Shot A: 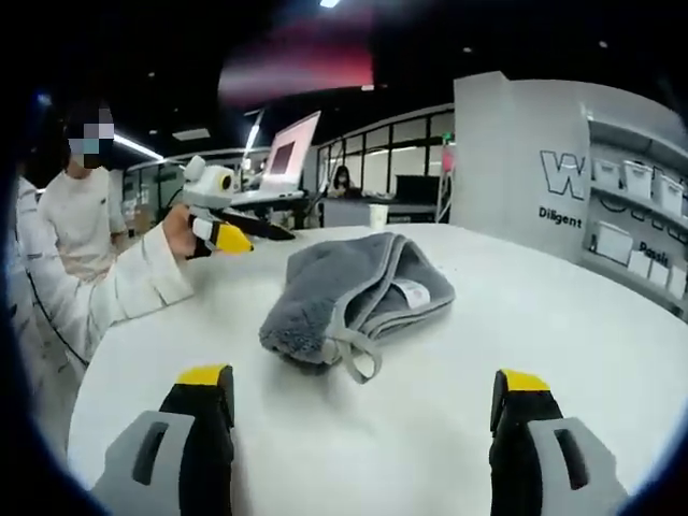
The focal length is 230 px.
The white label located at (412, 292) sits 229 millimeters from the camera.
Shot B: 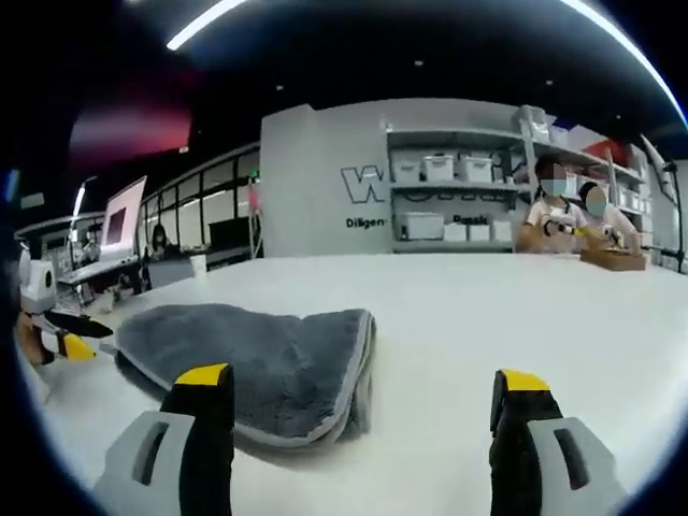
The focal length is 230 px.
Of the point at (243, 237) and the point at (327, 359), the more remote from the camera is the point at (243, 237).
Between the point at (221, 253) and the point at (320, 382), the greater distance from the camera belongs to the point at (221, 253).
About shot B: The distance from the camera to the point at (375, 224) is 2712 millimeters.
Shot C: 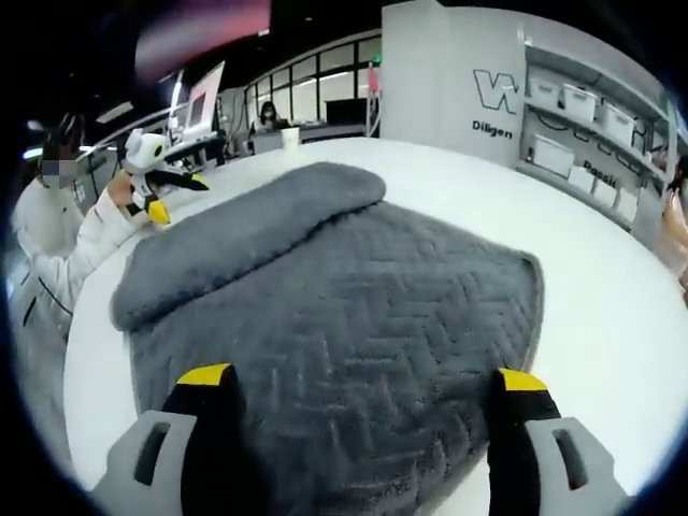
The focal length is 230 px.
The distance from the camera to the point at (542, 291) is 146 millimeters.
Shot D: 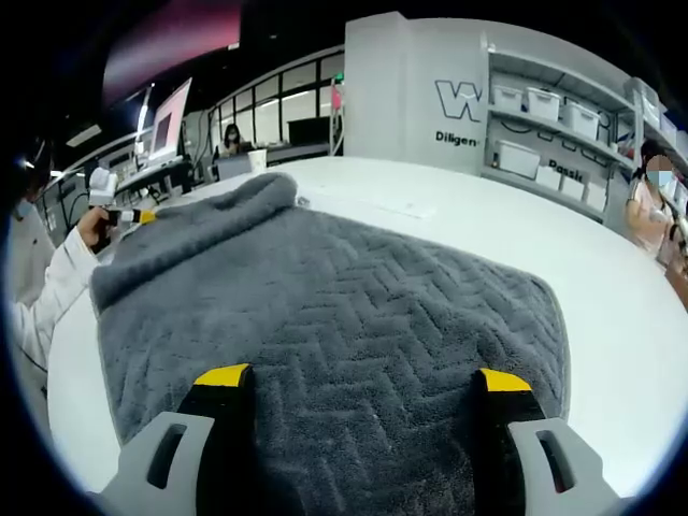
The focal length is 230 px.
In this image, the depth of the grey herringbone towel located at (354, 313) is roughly 156 millimeters.
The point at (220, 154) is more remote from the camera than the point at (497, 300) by 2454 millimeters.
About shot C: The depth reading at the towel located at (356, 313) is 145 millimeters.
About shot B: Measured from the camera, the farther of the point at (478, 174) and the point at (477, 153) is the point at (477, 153).
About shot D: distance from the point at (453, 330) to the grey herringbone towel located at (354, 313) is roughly 69 millimeters
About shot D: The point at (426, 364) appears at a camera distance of 119 millimeters.
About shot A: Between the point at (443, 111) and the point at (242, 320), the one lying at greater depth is the point at (443, 111).
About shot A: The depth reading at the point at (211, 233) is 228 millimeters.
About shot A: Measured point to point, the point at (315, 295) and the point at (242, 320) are 124 millimeters apart.
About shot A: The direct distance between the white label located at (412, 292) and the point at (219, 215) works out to 297 millimeters.
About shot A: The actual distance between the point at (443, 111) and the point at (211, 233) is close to 4093 millimeters.
